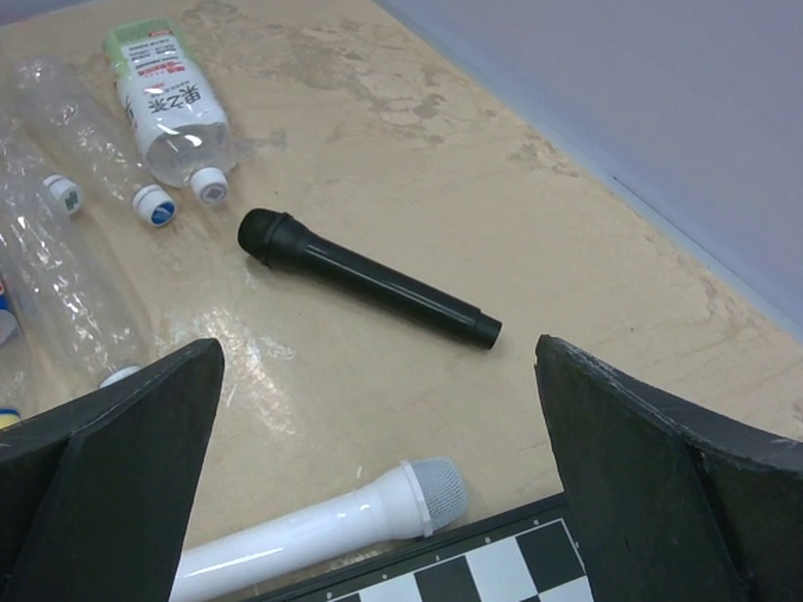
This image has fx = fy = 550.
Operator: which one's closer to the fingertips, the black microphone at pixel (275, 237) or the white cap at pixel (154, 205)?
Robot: The black microphone
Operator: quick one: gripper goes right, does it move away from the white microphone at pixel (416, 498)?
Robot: No
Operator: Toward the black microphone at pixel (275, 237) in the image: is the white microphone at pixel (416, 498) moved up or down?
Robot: Up
